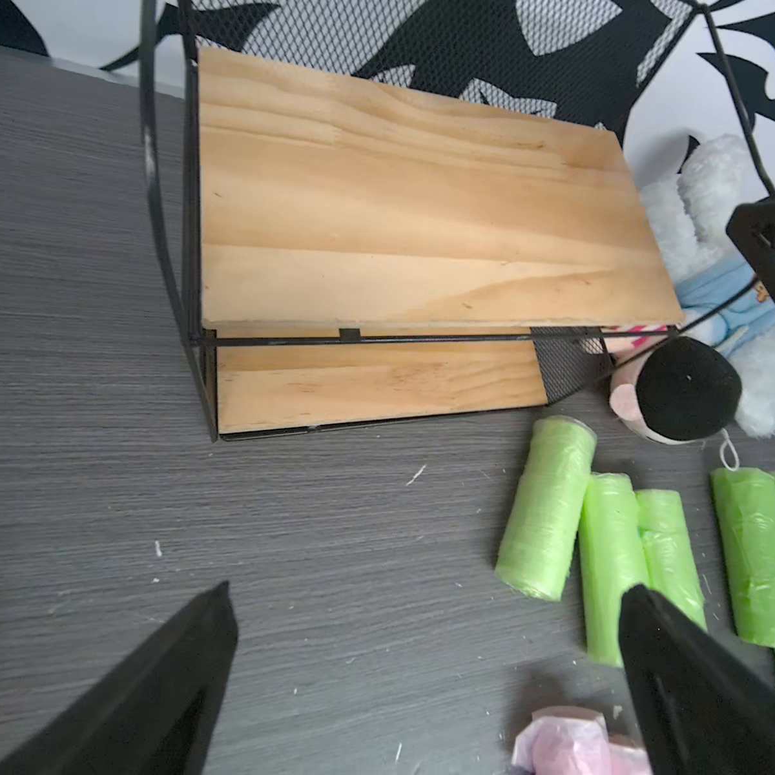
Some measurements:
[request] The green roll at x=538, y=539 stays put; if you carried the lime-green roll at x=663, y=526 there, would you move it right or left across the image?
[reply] Left.
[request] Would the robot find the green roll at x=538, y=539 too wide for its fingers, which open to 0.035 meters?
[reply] Yes.
